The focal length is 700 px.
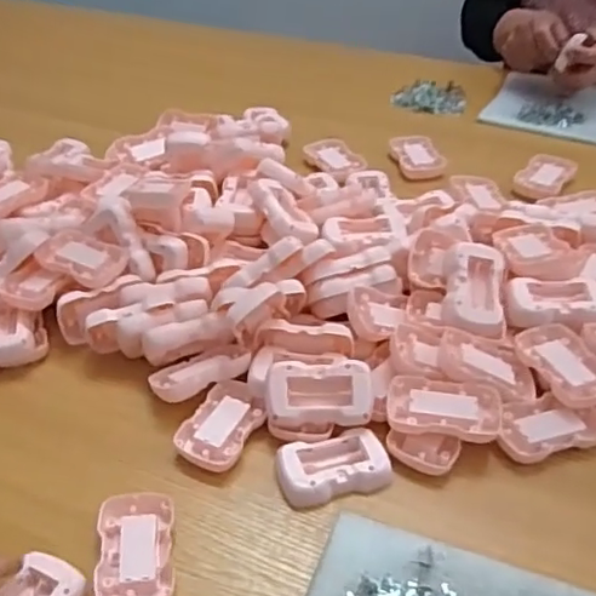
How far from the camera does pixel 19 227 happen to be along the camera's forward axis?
2.225ft

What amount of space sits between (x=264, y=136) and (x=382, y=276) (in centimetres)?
30.3

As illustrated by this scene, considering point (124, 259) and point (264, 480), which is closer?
point (264, 480)

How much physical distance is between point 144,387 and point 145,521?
5.56 inches

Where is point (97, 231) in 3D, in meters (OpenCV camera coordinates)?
(-0.198, -0.063, 0.681)

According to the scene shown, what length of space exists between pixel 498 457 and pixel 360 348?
0.485ft

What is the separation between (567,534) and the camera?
0.528 meters

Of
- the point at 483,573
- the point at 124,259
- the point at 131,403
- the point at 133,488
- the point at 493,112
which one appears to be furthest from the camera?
the point at 493,112

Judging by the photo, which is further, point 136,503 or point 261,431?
point 261,431

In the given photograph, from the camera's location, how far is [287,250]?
64.2cm

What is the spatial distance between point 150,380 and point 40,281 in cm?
15.5

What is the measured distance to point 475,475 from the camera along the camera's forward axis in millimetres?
560

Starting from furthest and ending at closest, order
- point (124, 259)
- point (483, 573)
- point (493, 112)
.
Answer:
point (493, 112), point (124, 259), point (483, 573)

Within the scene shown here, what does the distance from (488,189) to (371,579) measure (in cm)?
50.2

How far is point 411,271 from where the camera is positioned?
667mm

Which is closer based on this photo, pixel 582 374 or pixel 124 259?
pixel 582 374

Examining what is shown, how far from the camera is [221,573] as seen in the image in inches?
18.55

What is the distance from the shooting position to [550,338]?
649mm

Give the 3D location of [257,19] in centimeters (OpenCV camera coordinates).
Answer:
(-10.7, -69.0, 181.0)

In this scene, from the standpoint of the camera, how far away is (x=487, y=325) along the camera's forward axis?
0.627 meters

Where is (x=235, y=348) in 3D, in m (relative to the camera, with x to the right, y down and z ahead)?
(-0.057, 0.047, 0.626)

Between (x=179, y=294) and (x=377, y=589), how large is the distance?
314 millimetres

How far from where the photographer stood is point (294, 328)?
602 millimetres
